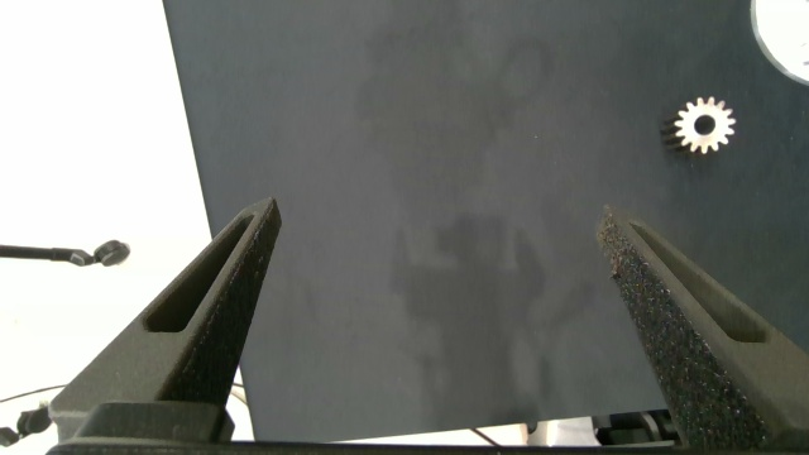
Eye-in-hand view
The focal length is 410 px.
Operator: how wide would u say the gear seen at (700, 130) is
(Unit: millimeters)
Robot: Around 41 mm across.
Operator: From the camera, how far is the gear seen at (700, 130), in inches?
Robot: 13 in from the camera.
